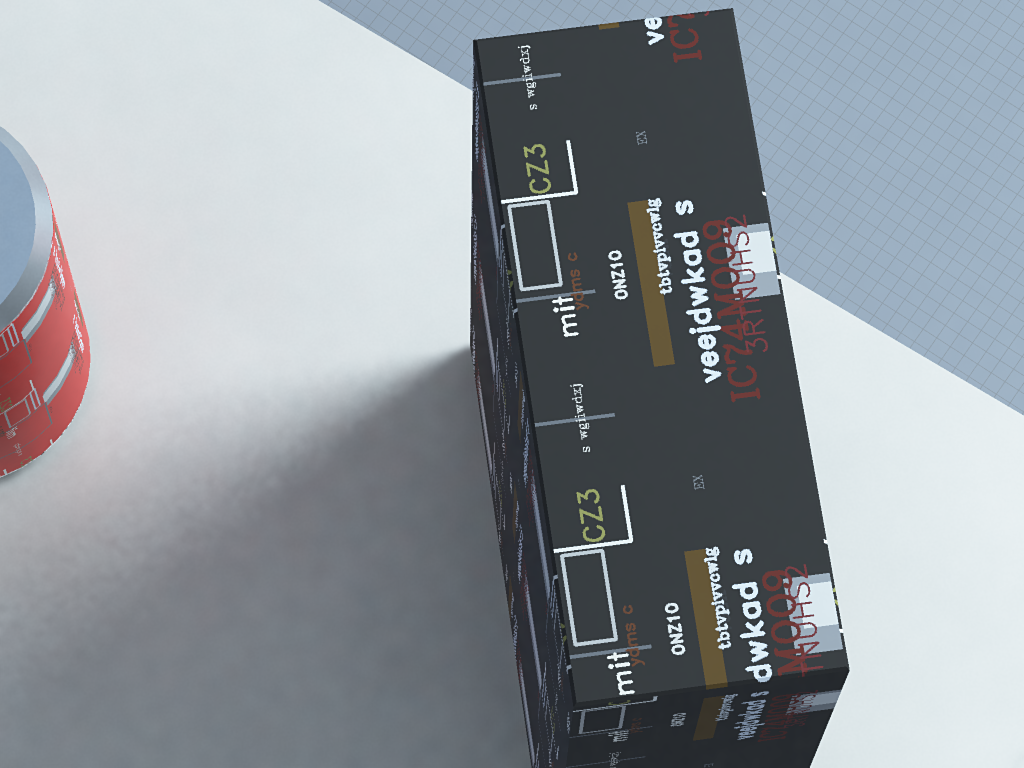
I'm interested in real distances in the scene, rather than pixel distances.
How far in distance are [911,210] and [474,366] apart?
52.02 inches

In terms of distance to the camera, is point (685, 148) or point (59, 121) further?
point (59, 121)

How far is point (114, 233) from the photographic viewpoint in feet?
3.442

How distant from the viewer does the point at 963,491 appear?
102.7cm

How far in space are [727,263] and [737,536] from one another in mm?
65

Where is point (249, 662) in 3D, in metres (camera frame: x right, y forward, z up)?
(-0.073, 1.008, -0.078)

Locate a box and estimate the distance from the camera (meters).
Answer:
(644, 405), 0.810 meters

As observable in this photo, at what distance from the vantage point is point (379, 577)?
101.6 centimetres

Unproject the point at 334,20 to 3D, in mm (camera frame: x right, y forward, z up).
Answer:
(-53, 1072, 108)

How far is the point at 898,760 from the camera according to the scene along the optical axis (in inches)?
39.42

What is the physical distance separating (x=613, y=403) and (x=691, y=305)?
0.097 feet

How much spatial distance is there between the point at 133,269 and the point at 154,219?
0.054 feet

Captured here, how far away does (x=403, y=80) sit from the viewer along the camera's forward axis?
3.498 feet

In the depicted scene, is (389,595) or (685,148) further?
(389,595)

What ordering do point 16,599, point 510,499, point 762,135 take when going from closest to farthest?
point 510,499 < point 16,599 < point 762,135

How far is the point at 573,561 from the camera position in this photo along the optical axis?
0.798 meters

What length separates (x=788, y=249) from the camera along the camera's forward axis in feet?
7.572

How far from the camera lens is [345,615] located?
1.012 m
